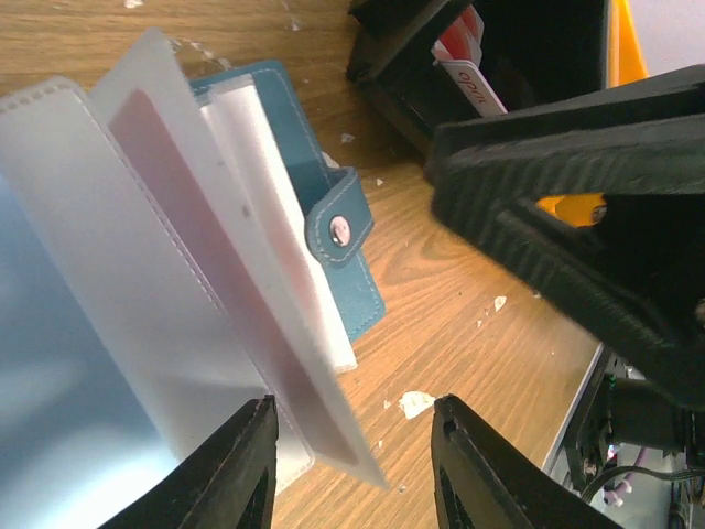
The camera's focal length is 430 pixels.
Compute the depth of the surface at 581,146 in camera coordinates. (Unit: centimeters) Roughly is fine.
8 cm.
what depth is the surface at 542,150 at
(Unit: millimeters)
85 mm.
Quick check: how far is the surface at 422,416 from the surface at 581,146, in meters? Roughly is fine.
0.17 m.
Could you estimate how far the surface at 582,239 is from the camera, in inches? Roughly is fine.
5 in.
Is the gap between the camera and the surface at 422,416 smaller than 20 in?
Yes.
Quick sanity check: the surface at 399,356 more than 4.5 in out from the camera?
Yes.
